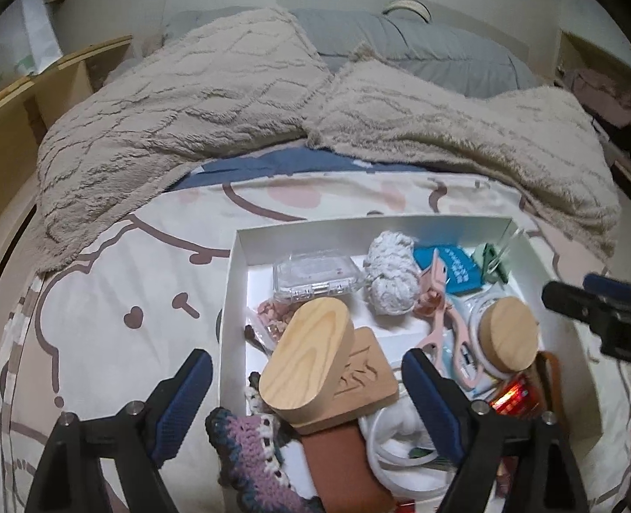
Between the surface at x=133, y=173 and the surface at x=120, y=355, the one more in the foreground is the surface at x=120, y=355.
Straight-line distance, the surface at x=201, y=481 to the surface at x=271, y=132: 488 mm.
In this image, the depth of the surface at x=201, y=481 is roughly 129 mm.
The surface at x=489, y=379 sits 170 mm from the camera.
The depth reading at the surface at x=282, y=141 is 457 mm.
